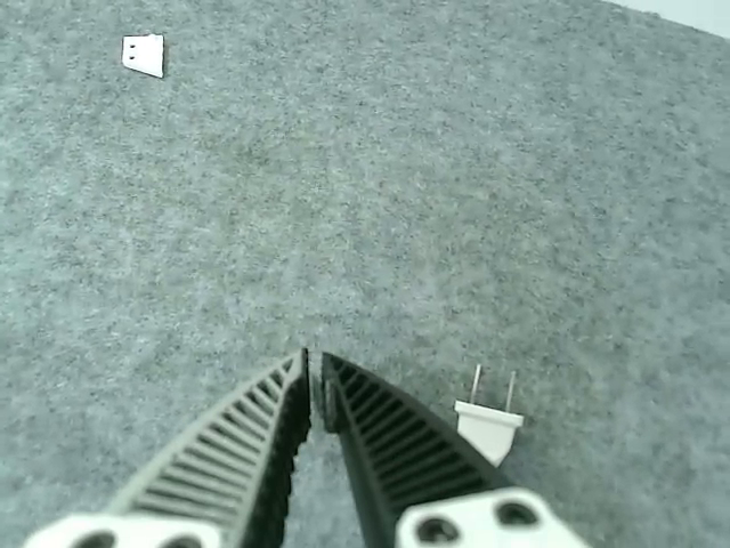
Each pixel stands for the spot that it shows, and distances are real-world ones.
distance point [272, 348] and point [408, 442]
Straight line: 0.101m.
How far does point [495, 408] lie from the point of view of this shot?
The camera is 0.186m from point [495, 408].
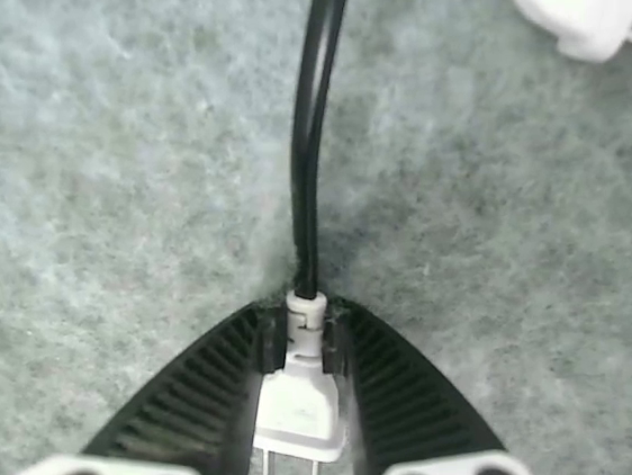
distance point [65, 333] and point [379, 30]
Straight line: 0.111m.
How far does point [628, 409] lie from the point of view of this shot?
The camera is 0.143m from point [628, 409].
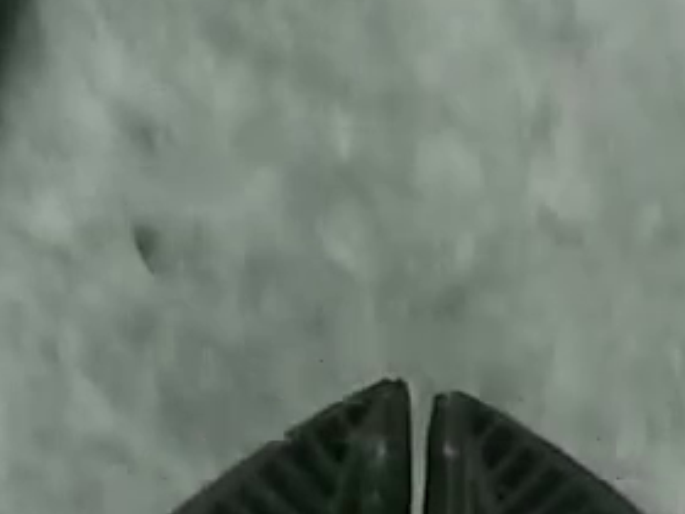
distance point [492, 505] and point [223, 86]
Straight line: 0.062m.
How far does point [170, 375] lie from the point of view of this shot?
The camera is 0.151m from point [170, 375].
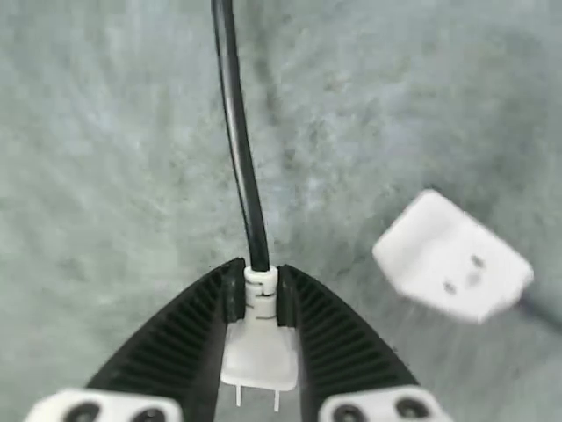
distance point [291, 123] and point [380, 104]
Straight line: 0.034m.
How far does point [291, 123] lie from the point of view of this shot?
The camera is 0.141m from point [291, 123].
